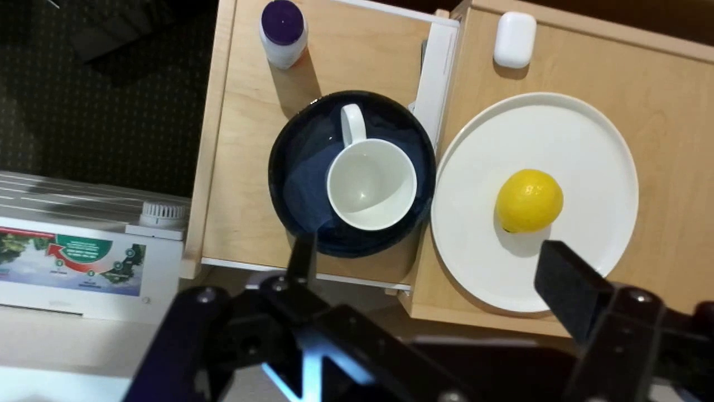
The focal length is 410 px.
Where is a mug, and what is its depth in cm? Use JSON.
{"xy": [370, 184], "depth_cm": 47.4}
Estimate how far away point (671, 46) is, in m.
0.498
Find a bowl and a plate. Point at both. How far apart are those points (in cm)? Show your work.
Bowl: at (304, 178), depth ≈ 49.9 cm
Plate: at (591, 146), depth ≈ 49.5 cm
Difference in the image plane ≈ 35.0 cm
Depth difference = 49.9 − 49.5 = 0.4 cm
Straight-line distance = √(difference in the image plane² + depth difference²) = √(35.0² + 0.4²) = 35.0 cm
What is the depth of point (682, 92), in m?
0.509
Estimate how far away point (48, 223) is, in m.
0.571
